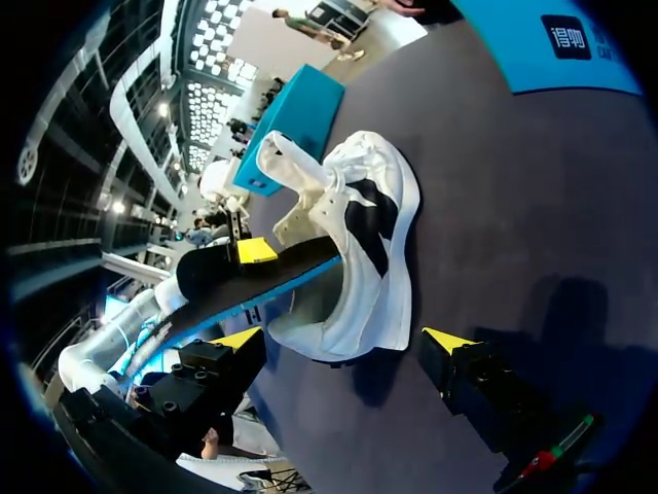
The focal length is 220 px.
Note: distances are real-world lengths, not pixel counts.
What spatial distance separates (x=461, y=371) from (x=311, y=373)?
294mm

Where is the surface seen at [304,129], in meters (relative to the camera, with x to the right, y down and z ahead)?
(-0.088, -0.281, 0.428)

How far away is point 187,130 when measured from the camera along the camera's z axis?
17.019 ft

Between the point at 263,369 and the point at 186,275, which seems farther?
the point at 263,369

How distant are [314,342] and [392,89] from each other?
43.6 cm

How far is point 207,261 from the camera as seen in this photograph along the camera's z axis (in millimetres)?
222

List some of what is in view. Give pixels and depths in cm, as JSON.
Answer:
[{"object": "shoe", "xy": [360, 268], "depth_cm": 17.3}]

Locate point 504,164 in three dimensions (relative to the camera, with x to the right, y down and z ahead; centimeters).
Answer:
(15.6, -8.7, 15.5)

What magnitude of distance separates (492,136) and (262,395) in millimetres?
649

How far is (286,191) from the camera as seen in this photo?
585mm

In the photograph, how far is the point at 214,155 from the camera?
5.85m

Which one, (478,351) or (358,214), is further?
(358,214)

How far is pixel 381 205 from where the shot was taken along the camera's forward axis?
20.6cm

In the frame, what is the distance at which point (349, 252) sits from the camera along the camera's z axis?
0.561 ft

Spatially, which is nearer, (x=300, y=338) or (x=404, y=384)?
(x=300, y=338)

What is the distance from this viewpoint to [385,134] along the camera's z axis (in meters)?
0.31

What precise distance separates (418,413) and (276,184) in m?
0.64

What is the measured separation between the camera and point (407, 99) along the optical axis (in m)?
0.28
